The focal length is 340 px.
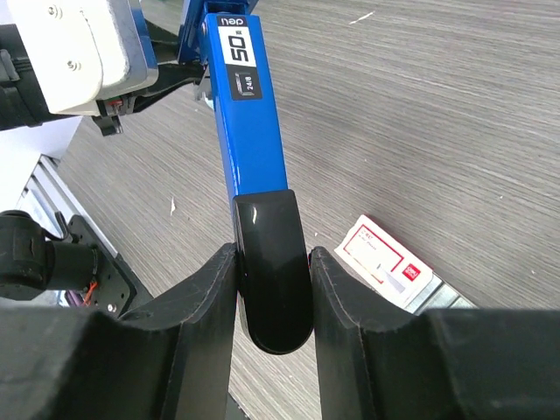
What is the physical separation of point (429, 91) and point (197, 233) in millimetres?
271

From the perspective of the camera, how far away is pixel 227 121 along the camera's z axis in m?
0.13

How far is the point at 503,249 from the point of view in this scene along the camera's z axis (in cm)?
23.1

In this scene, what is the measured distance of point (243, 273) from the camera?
0.423 feet

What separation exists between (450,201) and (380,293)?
0.283 feet

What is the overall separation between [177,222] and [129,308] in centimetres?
12.7

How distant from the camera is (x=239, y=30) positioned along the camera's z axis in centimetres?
14.2

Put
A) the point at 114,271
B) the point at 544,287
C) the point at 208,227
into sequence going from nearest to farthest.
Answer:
the point at 544,287
the point at 208,227
the point at 114,271

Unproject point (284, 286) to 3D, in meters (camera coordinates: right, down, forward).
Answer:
(0.001, 0.029, 0.128)

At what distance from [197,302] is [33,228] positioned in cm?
40.1

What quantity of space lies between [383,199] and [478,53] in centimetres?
13.4

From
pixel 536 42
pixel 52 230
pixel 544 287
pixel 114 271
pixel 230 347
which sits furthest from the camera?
pixel 52 230

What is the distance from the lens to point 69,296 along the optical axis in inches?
19.21

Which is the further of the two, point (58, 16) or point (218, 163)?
point (218, 163)

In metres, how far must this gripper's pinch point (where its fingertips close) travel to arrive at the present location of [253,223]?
0.03

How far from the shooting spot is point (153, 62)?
157 millimetres

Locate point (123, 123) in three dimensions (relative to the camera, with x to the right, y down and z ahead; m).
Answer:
(-0.239, -0.130, 0.518)

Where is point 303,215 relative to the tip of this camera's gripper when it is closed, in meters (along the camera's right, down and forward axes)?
(0.023, -0.012, 0.170)

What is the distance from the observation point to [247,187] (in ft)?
0.44

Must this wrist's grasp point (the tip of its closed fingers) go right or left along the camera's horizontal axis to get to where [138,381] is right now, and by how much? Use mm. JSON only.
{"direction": "left", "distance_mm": 19}

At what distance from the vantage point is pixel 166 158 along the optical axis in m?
0.44

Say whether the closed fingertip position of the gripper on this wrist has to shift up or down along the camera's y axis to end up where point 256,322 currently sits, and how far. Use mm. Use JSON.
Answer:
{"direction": "down", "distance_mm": 23}

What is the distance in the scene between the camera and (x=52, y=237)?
442 millimetres

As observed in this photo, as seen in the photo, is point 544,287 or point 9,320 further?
point 544,287

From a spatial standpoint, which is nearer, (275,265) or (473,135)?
(275,265)

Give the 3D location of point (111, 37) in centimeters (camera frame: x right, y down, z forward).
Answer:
(-6.7, -6.8, 13.4)

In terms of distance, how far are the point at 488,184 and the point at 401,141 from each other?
0.244 feet
